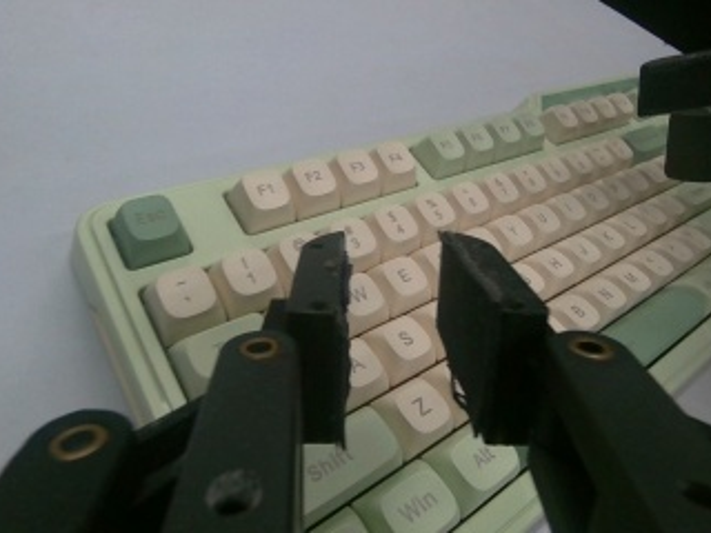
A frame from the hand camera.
Distance of the surface at (194, 338) from the lens (centimeters)? Roughly is fine. Say it as you would aloud. Answer: Twelve centimetres.
Give me the range from the camera to the letter keys at (516, 234). Give it in centimeters. Roughly is fine. Say it as you would aloud. Answer: Nineteen centimetres.
At what distance from the camera does the surface at (216, 289) appear (centimeters)? Roughly is fine. Say it as you would aloud. Answer: Fourteen centimetres.
What's the depth of the surface at (161, 320) in this frame (centimeters)? Roughly is fine. Say it as you would aloud. Answer: Thirteen centimetres.
From where the camera stands, is the surface at (485, 58) or the surface at (385, 74) closer? Answer: The surface at (385, 74).
quick check: the surface at (645, 174) or the surface at (174, 352) closer to cam? Answer: The surface at (174, 352).
What's the distance between the letter keys at (516, 234) and the surface at (485, 58) (centimeters)? Roughly is fine. Say it as you would aloud. Answer: Twenty-three centimetres.
distance the surface at (645, 174) and the surface at (385, 74)
Give it in centimeters. Roughly is fine. Say it as you would aloud. Answer: Sixteen centimetres.
